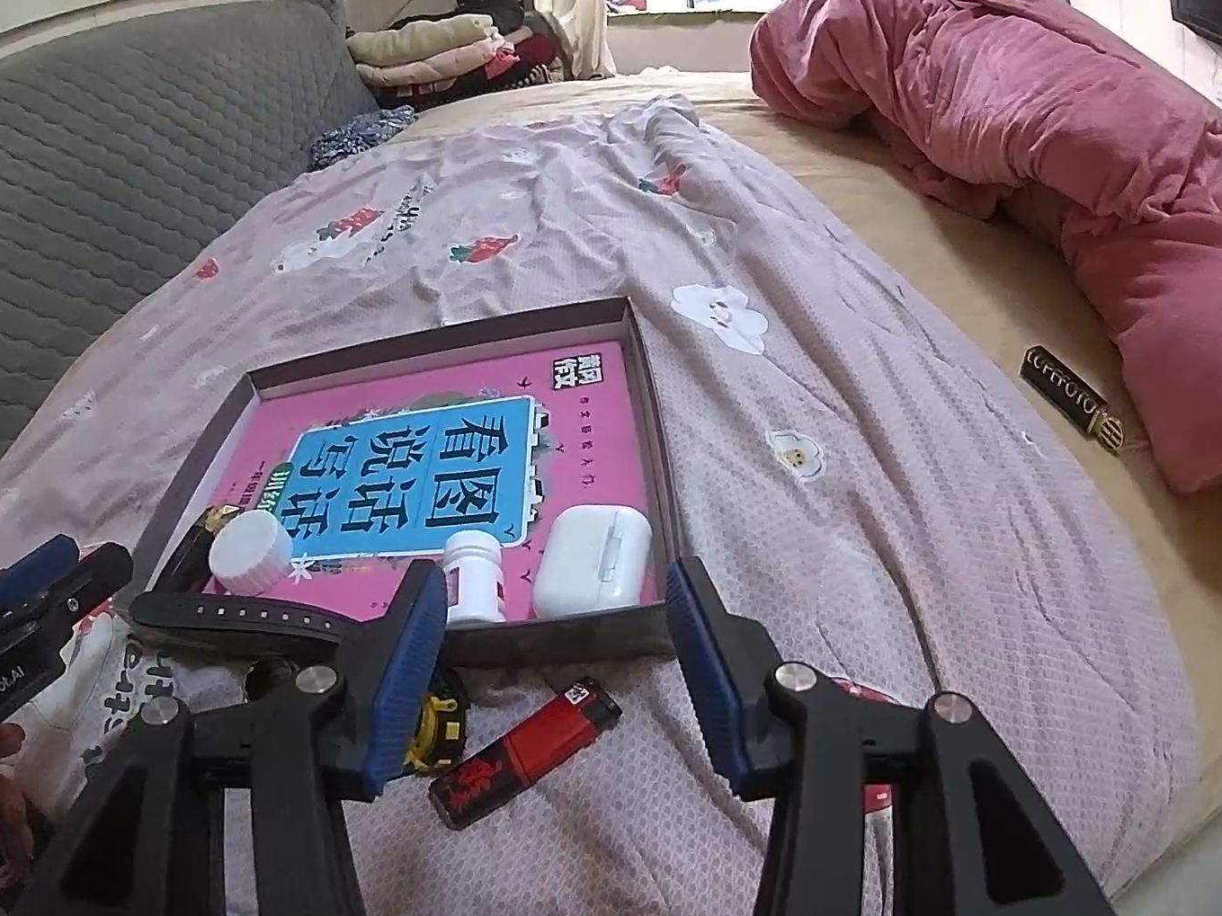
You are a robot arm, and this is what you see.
The earbud case located at column 593, row 561 is the goal: which vertical direction on screen gets the red lighter located at column 530, row 745 there? Up.
Does the earbud case located at column 593, row 561 measure wider than 2 cm? (Y/N) Y.
Down or up in the picture: which way must the small bottle located at column 472, row 579 go to end up at the red lighter located at column 530, row 745? Down.
